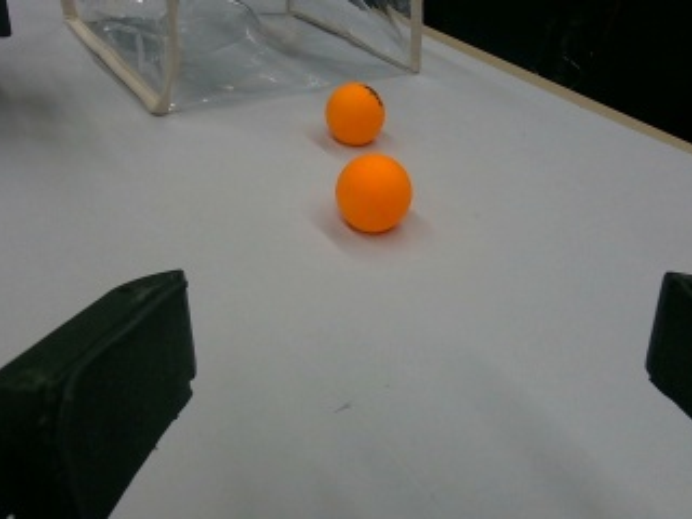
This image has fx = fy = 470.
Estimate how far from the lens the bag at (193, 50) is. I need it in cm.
40.9 cm.
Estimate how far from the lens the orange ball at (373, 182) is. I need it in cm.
23.1 cm.
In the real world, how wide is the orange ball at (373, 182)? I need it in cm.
3.8 cm.
